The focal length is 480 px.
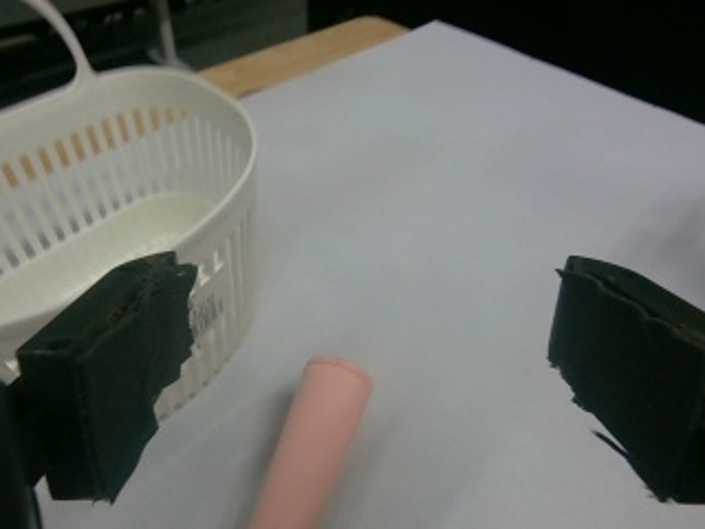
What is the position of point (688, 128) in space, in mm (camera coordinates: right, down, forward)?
(293, -118, 433)

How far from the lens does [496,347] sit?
0.840ft

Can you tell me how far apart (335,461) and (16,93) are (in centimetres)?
189.2

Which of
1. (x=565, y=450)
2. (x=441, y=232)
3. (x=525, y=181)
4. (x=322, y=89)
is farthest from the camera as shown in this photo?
(x=322, y=89)

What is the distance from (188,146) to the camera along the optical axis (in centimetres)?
24.2

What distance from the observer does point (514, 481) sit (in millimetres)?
209

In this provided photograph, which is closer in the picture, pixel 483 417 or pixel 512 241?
pixel 483 417

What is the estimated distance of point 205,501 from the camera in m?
0.19

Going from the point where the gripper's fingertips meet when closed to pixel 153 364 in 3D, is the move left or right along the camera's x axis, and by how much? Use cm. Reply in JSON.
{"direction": "left", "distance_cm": 3.6}

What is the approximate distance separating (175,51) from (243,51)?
0.895ft

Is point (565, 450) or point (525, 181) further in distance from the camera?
point (525, 181)

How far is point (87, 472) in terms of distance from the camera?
6.3cm

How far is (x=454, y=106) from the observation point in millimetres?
426

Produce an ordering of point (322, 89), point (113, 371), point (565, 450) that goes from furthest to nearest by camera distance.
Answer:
point (322, 89) → point (565, 450) → point (113, 371)

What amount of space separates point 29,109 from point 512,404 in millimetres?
254

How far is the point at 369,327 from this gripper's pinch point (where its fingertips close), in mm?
145

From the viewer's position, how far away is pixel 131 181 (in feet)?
0.82

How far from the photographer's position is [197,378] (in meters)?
0.21

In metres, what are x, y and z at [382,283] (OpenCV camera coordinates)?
(0.017, 0.011, 0.279)

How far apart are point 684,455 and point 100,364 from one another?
0.08 m

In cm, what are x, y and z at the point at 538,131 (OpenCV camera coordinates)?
(15.6, -11.2, 41.0)

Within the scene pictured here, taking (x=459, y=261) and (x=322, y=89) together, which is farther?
(x=322, y=89)

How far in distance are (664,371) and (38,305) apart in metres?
0.25

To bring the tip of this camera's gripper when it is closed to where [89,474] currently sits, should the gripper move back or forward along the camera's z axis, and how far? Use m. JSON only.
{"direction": "back", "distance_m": 0.051}

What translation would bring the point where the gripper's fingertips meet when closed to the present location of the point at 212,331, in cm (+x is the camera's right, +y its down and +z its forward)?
(-6.1, 2.0, 8.3)

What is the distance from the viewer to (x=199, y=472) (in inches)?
7.74

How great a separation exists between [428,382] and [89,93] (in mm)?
209
